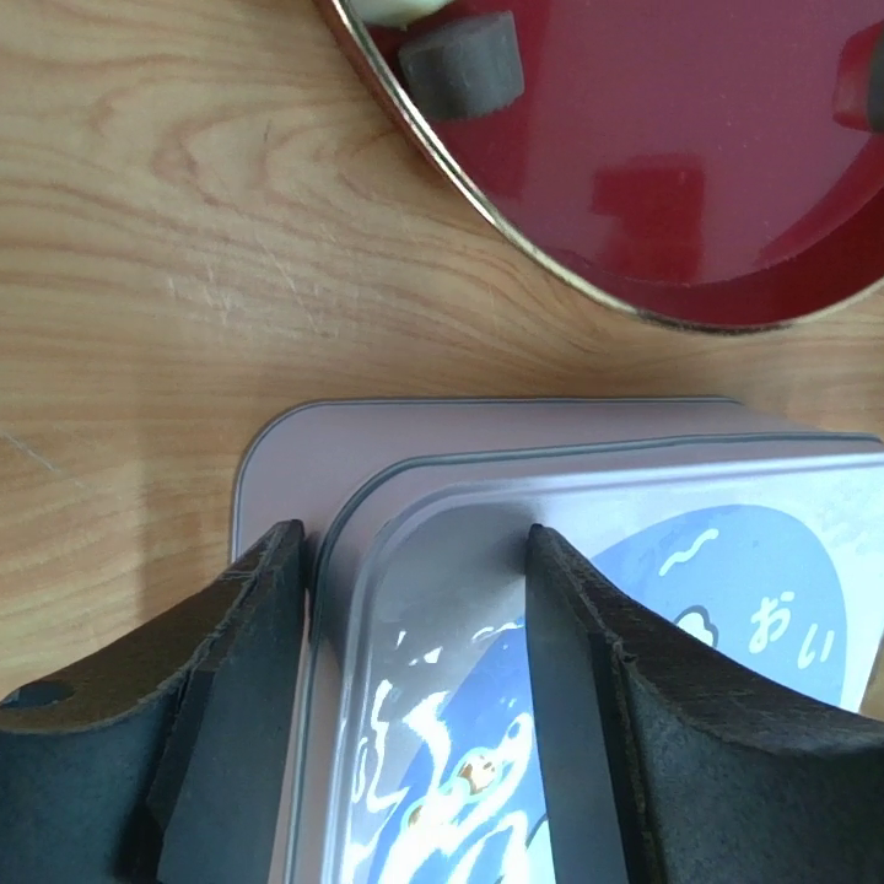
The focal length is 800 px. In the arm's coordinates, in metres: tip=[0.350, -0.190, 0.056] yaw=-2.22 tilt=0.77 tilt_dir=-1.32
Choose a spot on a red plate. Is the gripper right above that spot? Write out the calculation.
Red plate: pixel (668, 170)
Spot straight below the gripper: (416, 551)
Gap right in the picture ≈ 0.103 m
Gap up in the picture ≈ 0.072 m
Picture right, in the arm's axes = (cos(yaw), sin(yaw)) = (cos(-2.22), sin(-2.22)) = (-0.605, -0.797)
Picture up, in the arm's axes = (-sin(yaw), cos(yaw)) = (0.797, -0.605)
Move = gap right × picture right + gap up × picture up = 0.103 × (-0.605, -0.797) + 0.072 × (0.797, -0.605) = (-0.005, -0.126) m
New position = tip + move = (0.350, -0.190) + (-0.005, -0.126) = (0.345, -0.316) m
Distance to move = √((-0.005)² + (-0.126)²) = 0.126 m
Lined up (within 0.02 m)? 0.126 ≥ 0.02, so no
